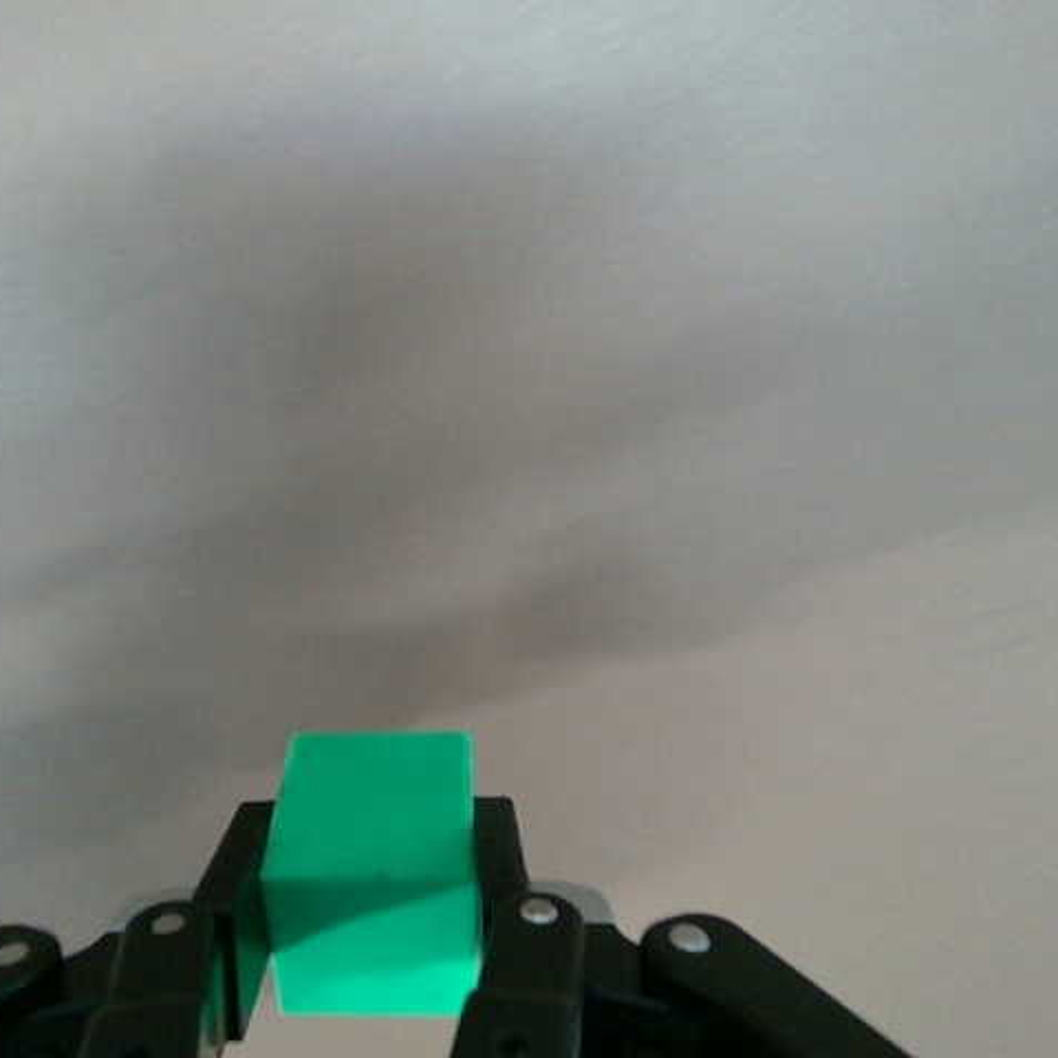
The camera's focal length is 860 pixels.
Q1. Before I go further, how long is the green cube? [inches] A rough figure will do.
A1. about 2 inches

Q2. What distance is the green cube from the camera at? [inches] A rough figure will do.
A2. about 5 inches

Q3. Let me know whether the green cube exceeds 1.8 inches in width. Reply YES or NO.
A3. NO

